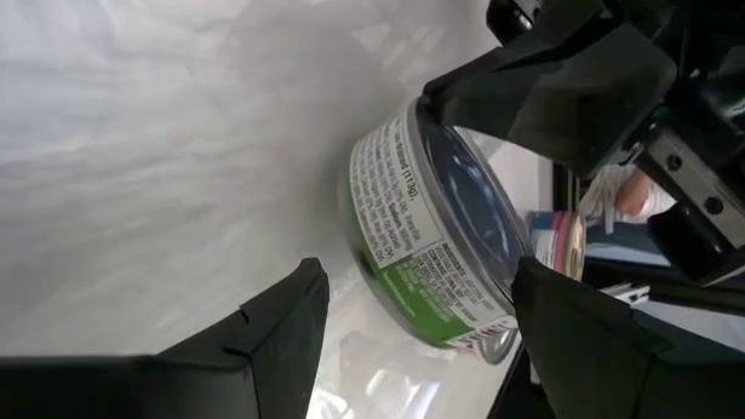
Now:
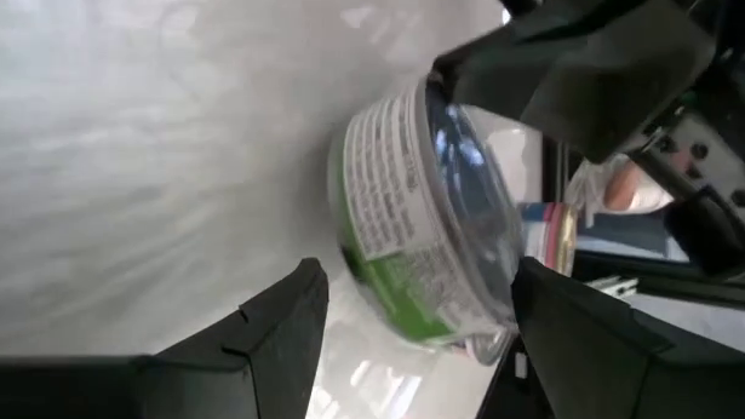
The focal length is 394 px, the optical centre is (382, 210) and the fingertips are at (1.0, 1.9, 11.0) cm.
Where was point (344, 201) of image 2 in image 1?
[354, 215]
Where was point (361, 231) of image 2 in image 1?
[373, 242]
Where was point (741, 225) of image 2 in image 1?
[717, 231]
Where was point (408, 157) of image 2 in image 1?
[407, 170]
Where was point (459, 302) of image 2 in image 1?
[470, 295]
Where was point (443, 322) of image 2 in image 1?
[458, 319]
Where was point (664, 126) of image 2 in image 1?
[641, 141]
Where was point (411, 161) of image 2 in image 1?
[410, 173]
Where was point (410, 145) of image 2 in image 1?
[407, 160]
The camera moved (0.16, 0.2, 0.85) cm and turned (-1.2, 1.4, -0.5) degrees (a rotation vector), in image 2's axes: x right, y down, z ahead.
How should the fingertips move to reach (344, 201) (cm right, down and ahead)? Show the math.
Same point in image 1: (354, 215)
Lens distortion: small
Corrected for the turn = (354, 215) rotated by (1.2, -1.4, 0.5) degrees = (344, 206)
Disparity in y = 206 − 201 = 5 px, too small to triangulate
Estimated depth ≈ 11.5 cm
Right of the camera = (x − centre x) × depth ÷ focal length = (344 − 382) × 11.5 ÷ 394 = -1.1 cm
Down from the camera = (y − centre y) × depth ÷ focal length = (201 − 210) × 11.5 ÷ 394 = -0.3 cm
From the fingertips = (right, down, depth) − fingertips = (-1.1, -0.3, 11.5) − (1.0, 1.9, 11.0) = (-2.1, -2.2, 0.5) cm
Between the fingers? no
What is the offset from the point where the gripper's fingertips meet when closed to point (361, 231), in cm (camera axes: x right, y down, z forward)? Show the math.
Same point in image 1: (373, 242)
Lens distortion: small
Corrected for the turn = (373, 242) rotated by (1.2, -1.4, 0.5) degrees = (363, 234)
Disparity in y = 234 − 231 = 3 px, too small to triangulate
Estimated depth ≈ 11.2 cm
Right of the camera = (x − centre x) × depth ÷ focal length = (361 − 382) × 11.2 ÷ 394 = -0.6 cm
Down from the camera = (y − centre y) × depth ÷ focal length = (231 − 210) × 11.2 ÷ 394 = 0.6 cm
From the fingertips = (right, down, depth) − fingertips = (-0.6, 0.6, 11.2) − (1.0, 1.9, 11.0) = (-1.6, -1.3, 0.2) cm
Between the fingers? maybe
